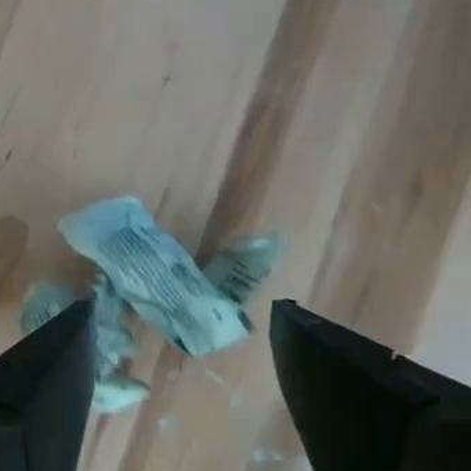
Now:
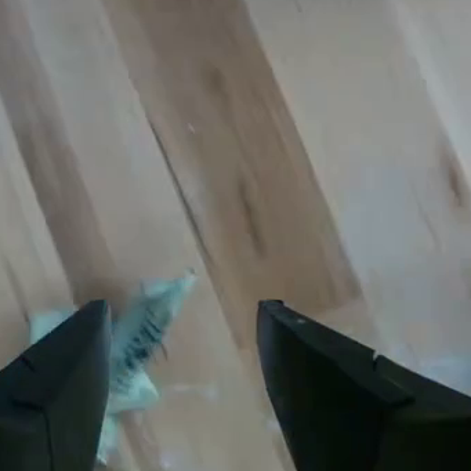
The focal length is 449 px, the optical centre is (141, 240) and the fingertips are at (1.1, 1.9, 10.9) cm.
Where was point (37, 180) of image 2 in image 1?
[246, 137]
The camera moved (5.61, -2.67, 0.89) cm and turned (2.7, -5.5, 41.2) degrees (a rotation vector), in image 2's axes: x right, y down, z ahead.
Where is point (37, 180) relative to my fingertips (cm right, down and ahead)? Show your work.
In image 1: (246, 137)
Lens distortion: small
Corrected for the turn = (246, 137) rotated by (-2.7, 5.5, -41.2) degrees = (199, 97)
Disparity in x = 199 - 37 = 162 px
Pixels from centre = 199 - 141 = 58 px
Depth = (focal length * move right - pixels from centre * move ahead) / disparity = (449 * 5.61 - 58 * 0.89) / 162 = (2518.89 - 51.62) / 162 = 2467.27 / 162 = 15.2 cm
Right of the camera = (x - centre x) * depth / focal length = (37 - 141) * 15.2 / 449 = -3.5 cm
Down from the camera = (y - centre y) * depth / focal length = (180 - 240) * 15.2 / 449 = -2.0 cm
From the fingertips = (right, down, depth) - fingertips = (-3.5, -2.0, 15.2) - (1.1, 1.9, 10.9) = (-4.6, -3.9, 4.3) cm
Between the fingers? no
